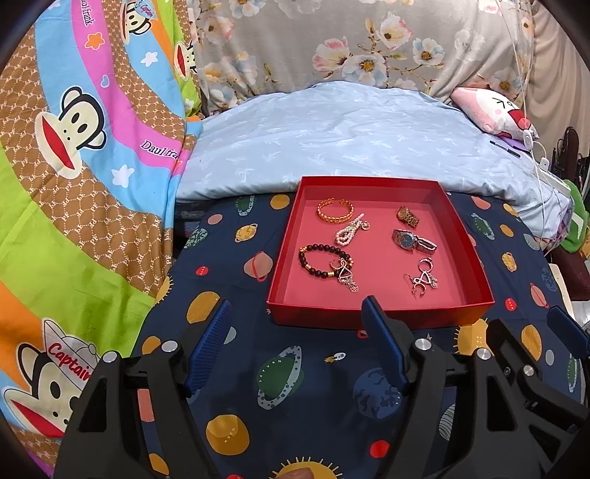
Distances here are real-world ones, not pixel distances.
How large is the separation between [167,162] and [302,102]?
0.64m

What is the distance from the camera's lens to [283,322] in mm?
231

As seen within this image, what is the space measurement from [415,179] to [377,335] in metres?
0.33

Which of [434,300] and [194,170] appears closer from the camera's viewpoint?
[434,300]

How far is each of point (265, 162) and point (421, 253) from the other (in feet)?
1.12

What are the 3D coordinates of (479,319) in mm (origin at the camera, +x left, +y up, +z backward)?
(-225, -98, -195)

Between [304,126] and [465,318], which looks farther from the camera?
[304,126]

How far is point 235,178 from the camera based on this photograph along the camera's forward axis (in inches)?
16.43

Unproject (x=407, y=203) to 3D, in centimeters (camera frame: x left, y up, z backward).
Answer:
(-19.7, 6.3, -36.1)

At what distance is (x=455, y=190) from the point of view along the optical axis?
1.190 ft

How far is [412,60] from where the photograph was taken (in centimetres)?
71.1

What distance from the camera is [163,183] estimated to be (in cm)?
41.9

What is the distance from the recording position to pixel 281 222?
369 millimetres

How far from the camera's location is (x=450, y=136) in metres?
0.53

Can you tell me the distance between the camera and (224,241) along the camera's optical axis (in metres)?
0.35

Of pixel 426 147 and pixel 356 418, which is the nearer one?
pixel 356 418

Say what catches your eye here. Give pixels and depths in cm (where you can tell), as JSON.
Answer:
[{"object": "pearl bracelet", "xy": [349, 232]}, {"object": "red tray", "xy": [379, 270], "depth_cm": 27.7}, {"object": "silver watch", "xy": [413, 240], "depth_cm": 28.3}, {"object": "pale blue quilt", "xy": [350, 136], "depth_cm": 51.7}, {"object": "dark bead bracelet", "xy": [325, 258]}, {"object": "cartoon-monkey blanket", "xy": [74, 184]}]

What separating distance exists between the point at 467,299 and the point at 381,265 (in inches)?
5.02
